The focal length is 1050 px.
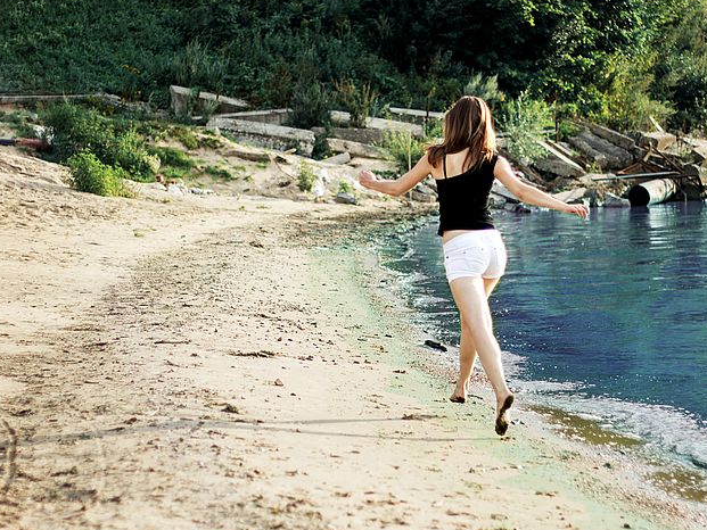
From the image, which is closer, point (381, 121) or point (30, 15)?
point (381, 121)

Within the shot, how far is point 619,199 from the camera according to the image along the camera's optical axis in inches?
1051

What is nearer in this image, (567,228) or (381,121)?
(567,228)

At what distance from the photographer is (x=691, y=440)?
6.70 metres

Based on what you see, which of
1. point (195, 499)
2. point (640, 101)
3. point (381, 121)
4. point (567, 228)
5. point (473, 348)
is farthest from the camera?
point (640, 101)

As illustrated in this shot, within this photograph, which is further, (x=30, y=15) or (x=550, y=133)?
(x=30, y=15)

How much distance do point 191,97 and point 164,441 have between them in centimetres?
2383

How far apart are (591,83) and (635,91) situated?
1512mm

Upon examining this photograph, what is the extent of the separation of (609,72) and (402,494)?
3274 centimetres

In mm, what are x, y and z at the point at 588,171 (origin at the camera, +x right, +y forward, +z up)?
(6518, 28870, 2612)

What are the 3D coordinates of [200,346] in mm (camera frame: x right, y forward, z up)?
(-1188, 8228, -636)

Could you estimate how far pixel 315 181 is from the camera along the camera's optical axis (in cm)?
2314

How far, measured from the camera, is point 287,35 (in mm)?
34391

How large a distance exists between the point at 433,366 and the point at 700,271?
7251 millimetres

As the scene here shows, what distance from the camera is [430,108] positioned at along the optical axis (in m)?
31.3

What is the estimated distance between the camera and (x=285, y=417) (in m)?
6.40

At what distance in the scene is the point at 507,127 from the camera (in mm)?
27800

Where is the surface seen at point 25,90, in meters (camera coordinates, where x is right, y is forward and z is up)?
(-9.33, 30.33, 4.98)

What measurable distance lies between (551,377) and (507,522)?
157 inches

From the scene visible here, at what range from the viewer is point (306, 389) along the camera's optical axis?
287 inches

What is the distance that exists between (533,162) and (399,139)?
438cm

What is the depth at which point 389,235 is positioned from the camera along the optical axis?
18.6m

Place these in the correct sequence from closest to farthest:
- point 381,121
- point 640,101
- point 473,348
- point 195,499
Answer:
point 195,499
point 473,348
point 381,121
point 640,101
